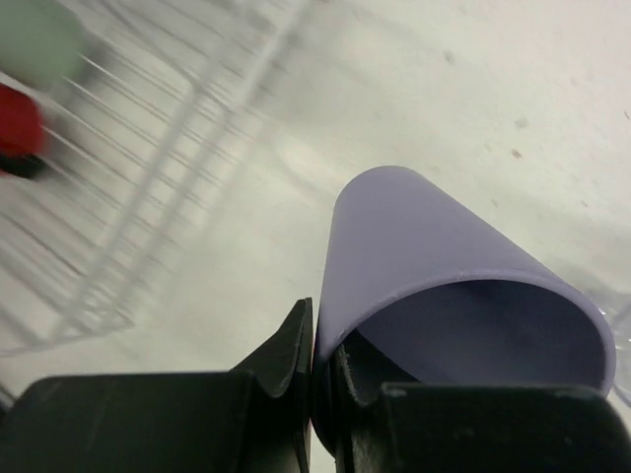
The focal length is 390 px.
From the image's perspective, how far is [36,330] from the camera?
41.8cm

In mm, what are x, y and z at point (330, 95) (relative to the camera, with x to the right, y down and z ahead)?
(7, -139, 365)

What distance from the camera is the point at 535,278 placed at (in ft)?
0.291

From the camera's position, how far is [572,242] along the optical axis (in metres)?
0.331

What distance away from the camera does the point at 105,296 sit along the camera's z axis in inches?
15.87

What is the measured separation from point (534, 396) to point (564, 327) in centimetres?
10.4

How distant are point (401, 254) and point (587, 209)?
302 mm

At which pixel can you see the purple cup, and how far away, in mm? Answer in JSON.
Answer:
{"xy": [444, 256], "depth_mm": 100}

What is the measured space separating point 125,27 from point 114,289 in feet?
0.894

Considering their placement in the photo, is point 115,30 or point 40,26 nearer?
point 40,26

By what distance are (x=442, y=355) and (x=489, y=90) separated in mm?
278

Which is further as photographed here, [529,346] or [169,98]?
[169,98]

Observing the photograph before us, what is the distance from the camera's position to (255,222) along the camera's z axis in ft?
1.236

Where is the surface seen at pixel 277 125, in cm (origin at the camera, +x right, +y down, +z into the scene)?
(-4.4, -11.3, 37.3)

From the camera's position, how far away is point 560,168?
33.3 cm

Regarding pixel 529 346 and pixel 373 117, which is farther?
pixel 373 117

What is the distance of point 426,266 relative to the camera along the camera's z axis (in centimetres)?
9.7

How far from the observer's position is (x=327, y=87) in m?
0.365
